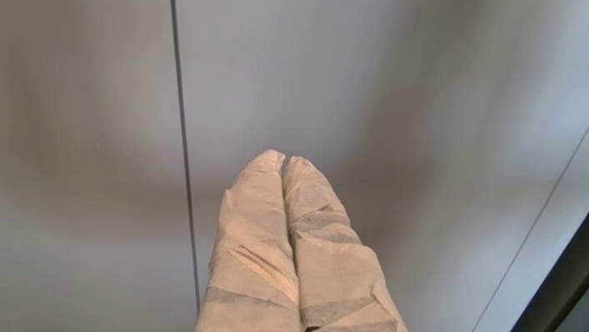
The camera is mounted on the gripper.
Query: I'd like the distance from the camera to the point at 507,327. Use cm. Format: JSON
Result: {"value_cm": 94.9}
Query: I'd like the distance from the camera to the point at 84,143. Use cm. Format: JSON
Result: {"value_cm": 56.4}
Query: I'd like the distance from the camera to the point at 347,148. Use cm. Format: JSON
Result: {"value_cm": 62.8}
